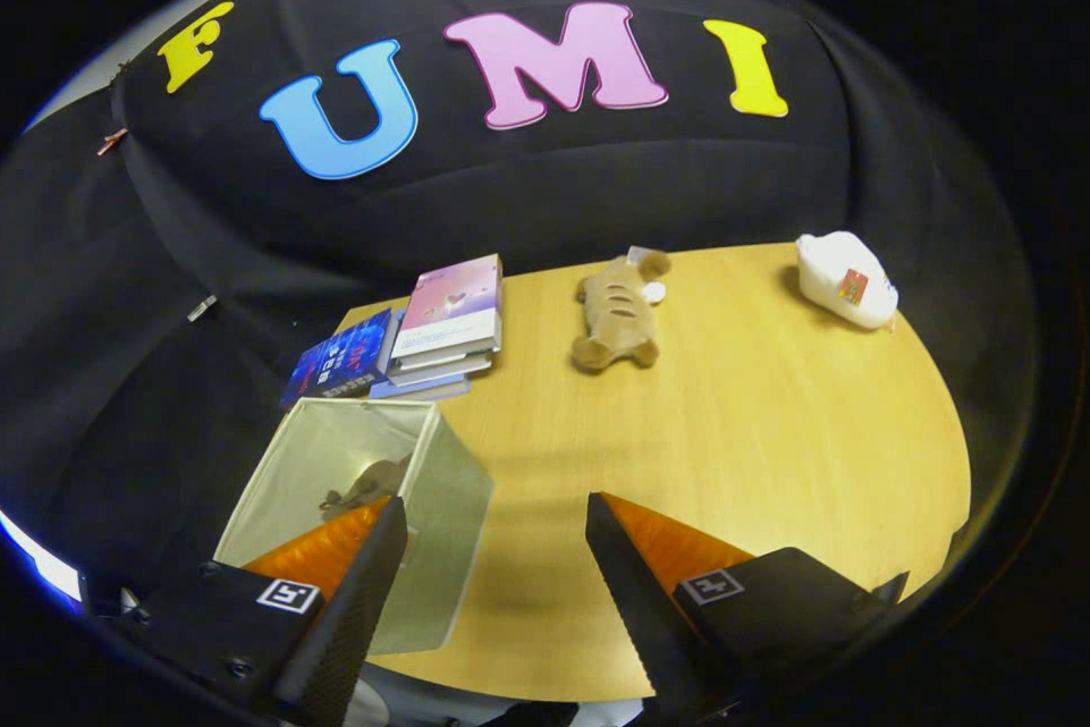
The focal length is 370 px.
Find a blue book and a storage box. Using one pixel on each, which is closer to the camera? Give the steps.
Blue book: pixel (449, 385), depth ≈ 55.8 cm
Storage box: pixel (338, 433), depth ≈ 41.8 cm
Comparison: 41.8 < 55.8
Answer: storage box
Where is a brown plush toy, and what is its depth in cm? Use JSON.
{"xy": [610, 292], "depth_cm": 52.8}
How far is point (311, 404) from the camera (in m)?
0.384
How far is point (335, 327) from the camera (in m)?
1.009
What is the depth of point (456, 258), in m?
0.803
